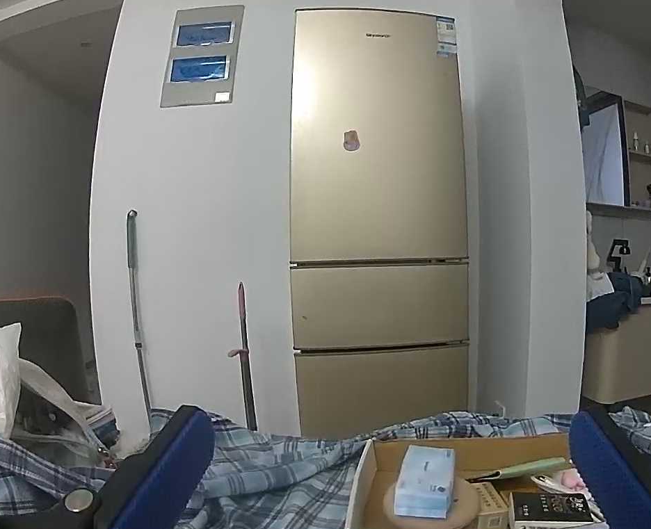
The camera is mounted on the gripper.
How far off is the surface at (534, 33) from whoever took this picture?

That's 1.30 m.

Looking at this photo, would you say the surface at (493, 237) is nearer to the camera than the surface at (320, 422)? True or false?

false

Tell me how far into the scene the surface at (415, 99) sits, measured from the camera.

Approximately 1.21 m.

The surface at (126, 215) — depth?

About 1.69 m.

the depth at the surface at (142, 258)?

1.69 m or so.

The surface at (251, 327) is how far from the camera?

Depth: 1.69 m.

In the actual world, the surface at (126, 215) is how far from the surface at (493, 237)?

About 1.52 m, straight-line.

